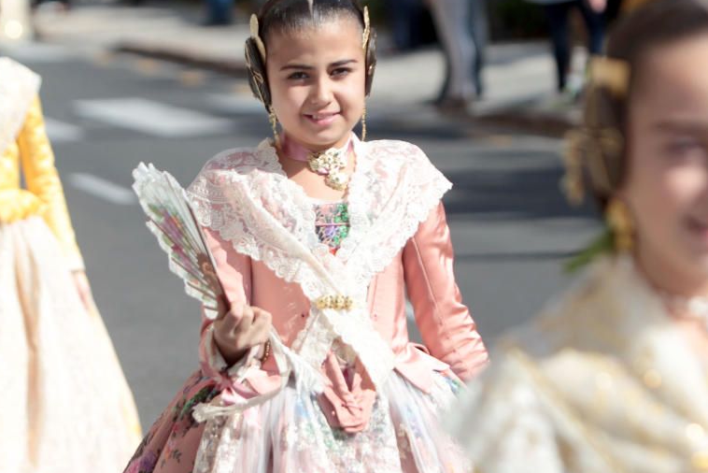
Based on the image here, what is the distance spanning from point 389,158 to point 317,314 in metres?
0.45

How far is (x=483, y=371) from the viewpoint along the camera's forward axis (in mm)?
2714

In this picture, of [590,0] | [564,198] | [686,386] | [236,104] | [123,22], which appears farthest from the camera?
[123,22]

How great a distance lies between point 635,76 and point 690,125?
0.13m

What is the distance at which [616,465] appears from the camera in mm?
2536

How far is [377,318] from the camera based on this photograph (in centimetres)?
427

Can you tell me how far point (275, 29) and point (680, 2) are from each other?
1.78m

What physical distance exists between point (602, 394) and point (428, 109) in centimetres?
1389

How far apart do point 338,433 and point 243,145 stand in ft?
33.5

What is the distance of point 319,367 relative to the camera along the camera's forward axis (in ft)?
13.6

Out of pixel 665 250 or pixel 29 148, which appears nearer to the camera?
pixel 665 250

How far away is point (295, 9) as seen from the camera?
4199 mm

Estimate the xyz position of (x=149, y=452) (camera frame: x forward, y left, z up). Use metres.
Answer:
(4.31, 0.47, -0.50)

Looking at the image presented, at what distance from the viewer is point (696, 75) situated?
2464 mm

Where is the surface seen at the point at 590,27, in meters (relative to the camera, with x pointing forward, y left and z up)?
(14.67, -1.87, 1.65)

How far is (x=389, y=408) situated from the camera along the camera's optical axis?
4.18m

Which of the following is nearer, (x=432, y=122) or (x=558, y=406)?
(x=558, y=406)

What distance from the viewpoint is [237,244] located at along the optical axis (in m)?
4.24

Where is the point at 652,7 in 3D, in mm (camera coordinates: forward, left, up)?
(2569, -412, 317)

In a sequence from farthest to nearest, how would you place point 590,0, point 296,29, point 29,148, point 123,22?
1. point 123,22
2. point 590,0
3. point 29,148
4. point 296,29

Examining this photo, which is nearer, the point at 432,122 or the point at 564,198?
the point at 564,198

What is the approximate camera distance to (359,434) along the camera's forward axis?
13.5 feet

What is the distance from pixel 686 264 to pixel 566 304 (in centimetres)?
22
